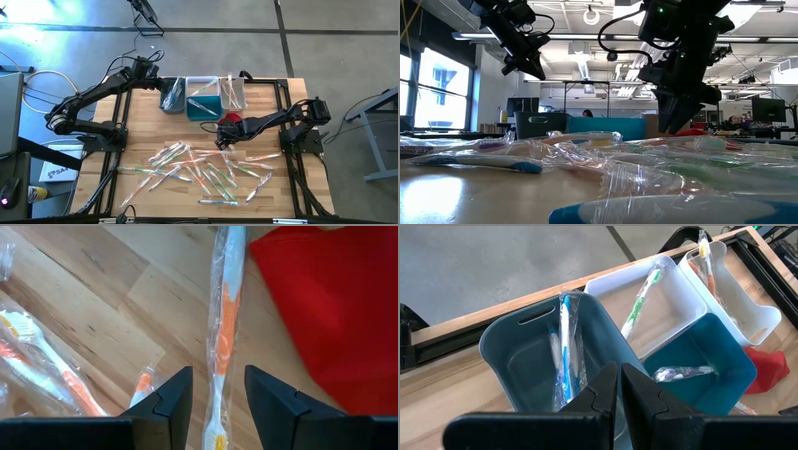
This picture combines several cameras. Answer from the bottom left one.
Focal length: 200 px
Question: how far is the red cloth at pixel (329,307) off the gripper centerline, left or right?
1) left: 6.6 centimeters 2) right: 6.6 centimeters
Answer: 2

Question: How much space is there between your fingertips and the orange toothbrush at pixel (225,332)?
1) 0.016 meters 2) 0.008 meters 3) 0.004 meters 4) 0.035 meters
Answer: 4

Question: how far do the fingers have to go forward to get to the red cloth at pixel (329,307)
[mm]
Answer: 24 millimeters

